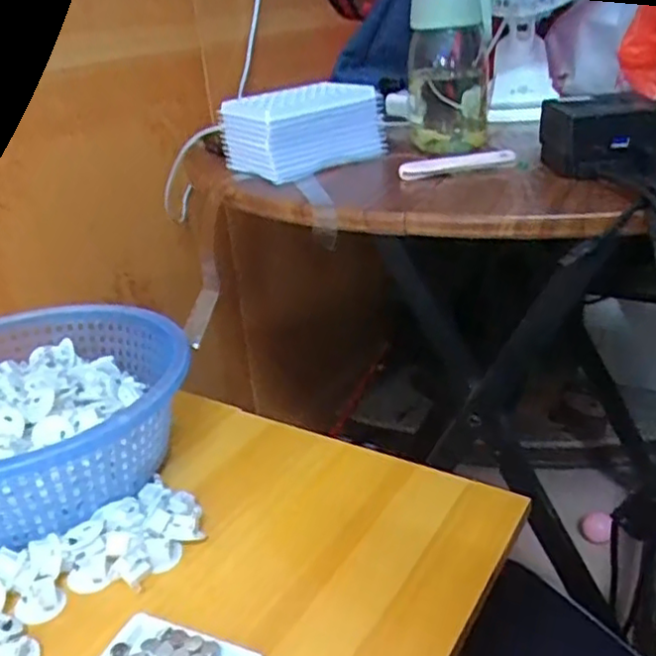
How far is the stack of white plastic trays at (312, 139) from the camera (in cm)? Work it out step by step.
Endpoints: (222, 148), (382, 117)
Actual size: about 14.6 cm
Size in pixels = sqrt((382 - 222)^2 + (148 - 117)^2) = 163 px
Focal length: about 680 px
Depth = focal length * actual size / size in pixels = 680 * 14.6 / 163 = 60.9 cm
